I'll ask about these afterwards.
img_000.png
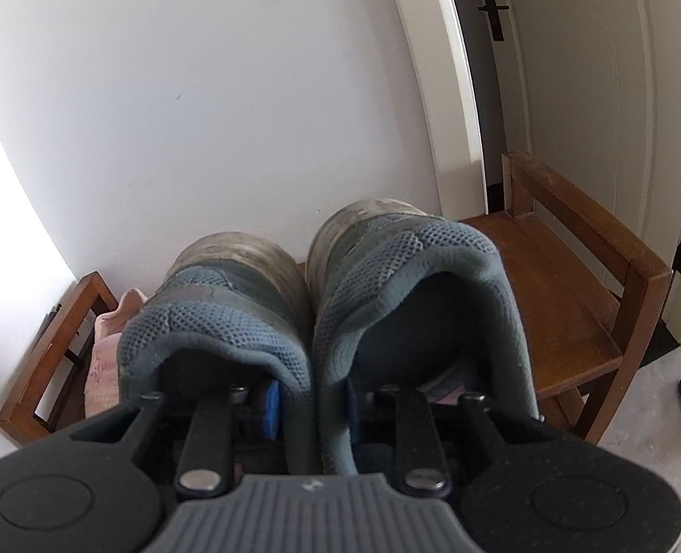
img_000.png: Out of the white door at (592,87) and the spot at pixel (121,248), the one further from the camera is the white door at (592,87).
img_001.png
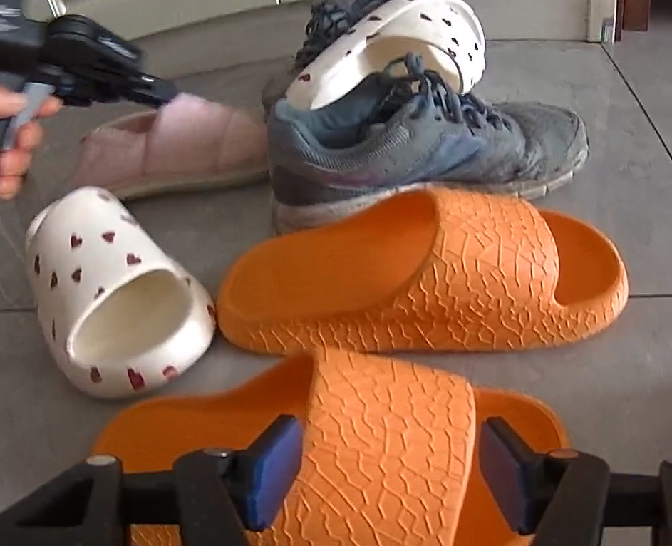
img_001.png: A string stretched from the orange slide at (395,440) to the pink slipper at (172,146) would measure 36.8 centimeters.
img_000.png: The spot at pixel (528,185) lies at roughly 42.4 centimeters from the camera.
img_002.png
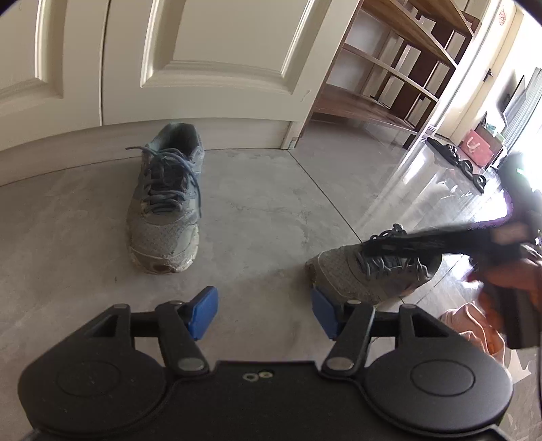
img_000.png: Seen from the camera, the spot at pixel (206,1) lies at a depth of 36.1 centimeters.
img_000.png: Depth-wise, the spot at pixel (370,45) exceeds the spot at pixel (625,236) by 14.4 centimeters.
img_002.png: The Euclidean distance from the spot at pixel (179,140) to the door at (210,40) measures 16.3 centimeters.
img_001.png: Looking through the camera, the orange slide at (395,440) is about 20.1 centimeters away.
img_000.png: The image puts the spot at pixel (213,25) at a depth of 38.0 centimeters.
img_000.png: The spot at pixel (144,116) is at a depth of 42.1 centimeters.
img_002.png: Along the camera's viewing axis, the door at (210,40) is 28.1 centimeters out.
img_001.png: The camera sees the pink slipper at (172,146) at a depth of 46.9 centimeters.
